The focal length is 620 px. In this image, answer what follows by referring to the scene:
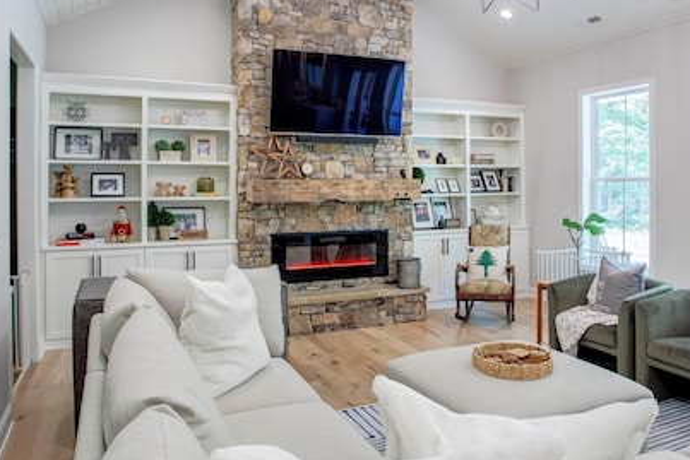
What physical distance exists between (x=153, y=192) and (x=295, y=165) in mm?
1310

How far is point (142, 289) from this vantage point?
113 inches

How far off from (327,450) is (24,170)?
12.8ft

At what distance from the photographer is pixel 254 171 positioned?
586cm

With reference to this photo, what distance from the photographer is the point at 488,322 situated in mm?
5957

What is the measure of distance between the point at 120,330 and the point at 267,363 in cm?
99

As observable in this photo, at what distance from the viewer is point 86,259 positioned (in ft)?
17.8

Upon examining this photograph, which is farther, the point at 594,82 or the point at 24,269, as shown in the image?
the point at 594,82

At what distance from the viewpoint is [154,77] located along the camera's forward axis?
5.98 metres

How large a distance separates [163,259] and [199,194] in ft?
2.36

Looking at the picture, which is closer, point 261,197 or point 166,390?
point 166,390

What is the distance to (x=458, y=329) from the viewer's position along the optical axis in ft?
18.8

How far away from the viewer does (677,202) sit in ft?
17.1

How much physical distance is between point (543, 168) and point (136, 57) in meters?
4.36

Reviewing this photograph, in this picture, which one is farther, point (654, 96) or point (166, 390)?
point (654, 96)

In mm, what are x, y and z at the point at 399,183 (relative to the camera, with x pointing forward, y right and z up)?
(6195, 559, 462)

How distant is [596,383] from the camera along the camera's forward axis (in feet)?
8.69

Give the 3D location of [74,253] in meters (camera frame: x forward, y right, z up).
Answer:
(5.39, -2.19, -0.20)

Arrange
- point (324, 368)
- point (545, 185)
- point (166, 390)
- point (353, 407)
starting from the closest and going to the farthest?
point (166, 390), point (353, 407), point (324, 368), point (545, 185)

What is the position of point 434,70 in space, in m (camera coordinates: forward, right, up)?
(7.09, 1.04, 1.84)

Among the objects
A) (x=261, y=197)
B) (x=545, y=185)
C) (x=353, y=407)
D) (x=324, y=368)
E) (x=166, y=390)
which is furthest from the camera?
(x=545, y=185)

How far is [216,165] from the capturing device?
588 centimetres

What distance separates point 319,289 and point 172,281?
10.1 feet
